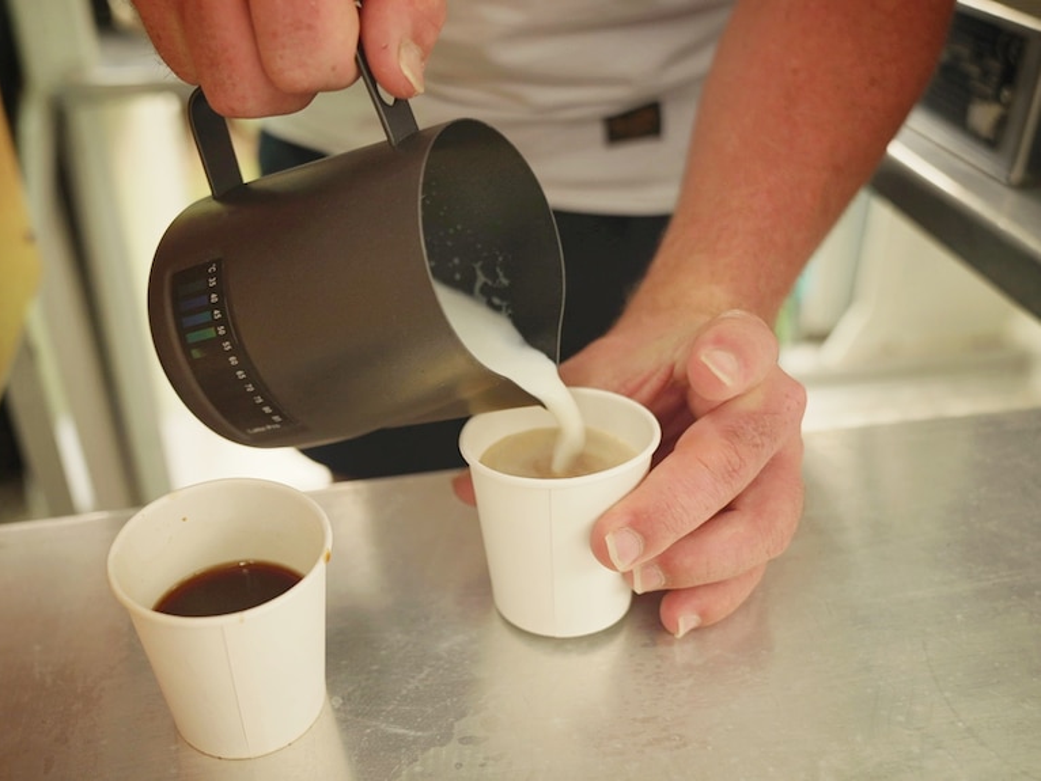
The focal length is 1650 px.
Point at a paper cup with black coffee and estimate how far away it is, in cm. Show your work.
Position in the image: (230, 609)
Edges: (208, 484), (257, 755)
Apparent size = sqrt((257 - 208)**2 + (755 - 484)**2) = 275 px
Actual size ~ 8.1 cm
Distance = focal length * actual size / apparent size = 1650 * 8.1 / 275 = 48.6 cm
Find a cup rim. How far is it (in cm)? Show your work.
Position in the image: (223, 615)
Edges: (109, 586), (329, 523)
Apparent size = sqrt((329 - 109)**2 + (586 - 523)**2) = 229 px
Actual size ~ 6.3 cm
Distance = focal length * actual size / apparent size = 1650 * 6.3 / 229 = 45.4 cm
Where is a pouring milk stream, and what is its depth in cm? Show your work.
Position in the image: (517, 366)
Edges: (438, 283), (585, 446)
Apparent size = sqrt((585 - 438)**2 + (446 - 283)**2) = 219 px
Actual size ~ 6.9 cm
Distance = focal length * actual size / apparent size = 1650 * 6.9 / 219 = 52.0 cm
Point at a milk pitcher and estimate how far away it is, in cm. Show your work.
Position in the image: (352, 281)
Edges: (156, 342), (552, 220)
Apparent size = sqrt((552 - 156)**2 + (342 - 220)**2) = 414 px
Actual size ~ 12.0 cm
Distance = focal length * actual size / apparent size = 1650 * 12.0 / 414 = 47.8 cm
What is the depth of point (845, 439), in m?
0.60
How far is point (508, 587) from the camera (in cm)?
51.4
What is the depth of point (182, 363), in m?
0.49
